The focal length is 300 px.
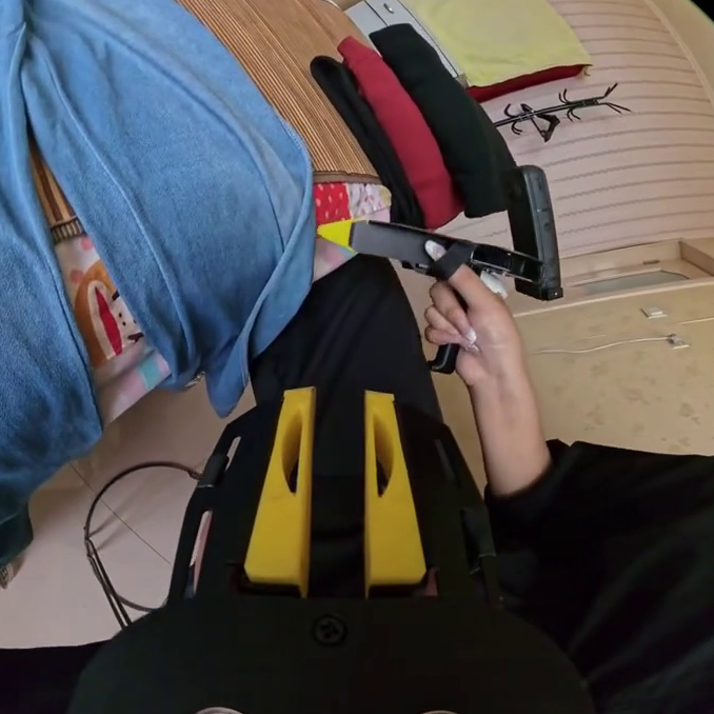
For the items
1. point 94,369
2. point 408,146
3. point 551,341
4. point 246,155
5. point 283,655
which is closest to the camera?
point 283,655

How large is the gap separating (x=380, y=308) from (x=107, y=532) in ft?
3.063

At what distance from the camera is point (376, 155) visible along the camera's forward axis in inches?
20.59

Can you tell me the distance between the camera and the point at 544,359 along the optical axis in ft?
4.072

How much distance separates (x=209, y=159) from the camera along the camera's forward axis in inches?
8.70

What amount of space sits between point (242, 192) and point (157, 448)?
82.6 centimetres

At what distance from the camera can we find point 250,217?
25.8cm

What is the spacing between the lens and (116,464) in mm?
642

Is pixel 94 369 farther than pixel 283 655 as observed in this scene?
Yes

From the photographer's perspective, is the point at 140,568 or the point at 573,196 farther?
the point at 573,196

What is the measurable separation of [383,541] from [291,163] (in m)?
0.356

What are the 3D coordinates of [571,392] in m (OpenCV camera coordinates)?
(0.832, 0.109, 0.980)

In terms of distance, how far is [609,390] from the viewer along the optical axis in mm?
880

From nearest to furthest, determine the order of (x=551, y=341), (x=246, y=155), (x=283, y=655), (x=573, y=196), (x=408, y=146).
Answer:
(x=283, y=655) < (x=246, y=155) < (x=408, y=146) < (x=551, y=341) < (x=573, y=196)

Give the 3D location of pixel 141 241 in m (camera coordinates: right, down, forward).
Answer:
(-0.151, -0.088, 0.173)

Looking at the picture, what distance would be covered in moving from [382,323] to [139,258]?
303 mm

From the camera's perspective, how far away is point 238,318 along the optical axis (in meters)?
0.292

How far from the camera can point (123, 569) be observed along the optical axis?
552mm

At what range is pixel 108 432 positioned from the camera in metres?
0.648

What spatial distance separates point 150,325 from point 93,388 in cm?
6.4

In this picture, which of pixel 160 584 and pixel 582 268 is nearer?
pixel 160 584

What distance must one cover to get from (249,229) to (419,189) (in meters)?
0.446

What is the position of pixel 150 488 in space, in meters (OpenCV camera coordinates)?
(-0.622, 0.374, 0.698)
